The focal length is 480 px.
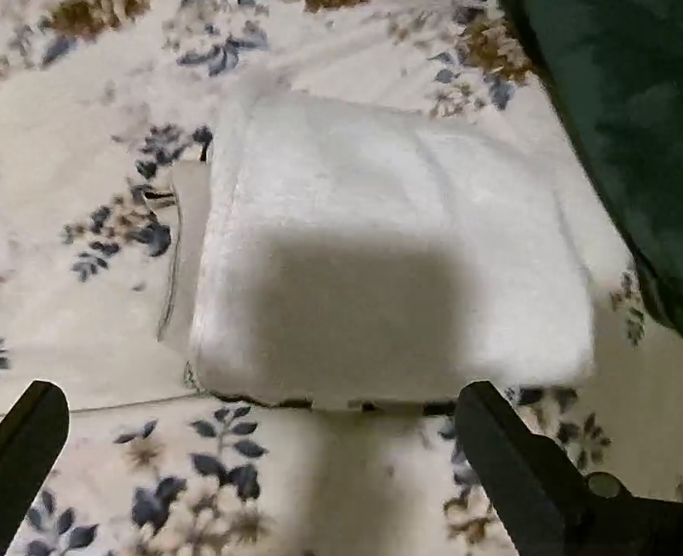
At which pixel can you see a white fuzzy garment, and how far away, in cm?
[379,247], 28.5 cm

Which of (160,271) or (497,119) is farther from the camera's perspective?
(497,119)

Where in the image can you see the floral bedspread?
(39, 200)

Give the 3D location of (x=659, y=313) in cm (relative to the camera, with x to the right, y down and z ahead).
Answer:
(37.5, 4.8, 46.1)

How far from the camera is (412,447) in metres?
0.370

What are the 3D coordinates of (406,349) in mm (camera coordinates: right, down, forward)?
(41, 44, 289)

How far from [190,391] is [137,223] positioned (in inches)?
6.24

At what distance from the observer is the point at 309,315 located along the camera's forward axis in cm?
27.2

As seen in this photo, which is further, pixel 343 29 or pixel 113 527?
pixel 343 29

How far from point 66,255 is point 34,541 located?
255 millimetres

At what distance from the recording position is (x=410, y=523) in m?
0.344

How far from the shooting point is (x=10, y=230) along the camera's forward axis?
1.191ft

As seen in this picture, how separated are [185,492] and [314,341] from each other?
171 mm

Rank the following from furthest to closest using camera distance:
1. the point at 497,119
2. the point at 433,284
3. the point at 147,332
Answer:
the point at 497,119, the point at 147,332, the point at 433,284

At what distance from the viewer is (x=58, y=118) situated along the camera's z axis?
0.415m

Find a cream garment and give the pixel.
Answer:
[188,231]

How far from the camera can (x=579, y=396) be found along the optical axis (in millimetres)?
409

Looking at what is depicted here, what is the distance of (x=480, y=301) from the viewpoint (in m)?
0.303

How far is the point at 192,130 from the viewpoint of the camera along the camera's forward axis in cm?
43.4

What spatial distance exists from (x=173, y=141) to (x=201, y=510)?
1.102ft
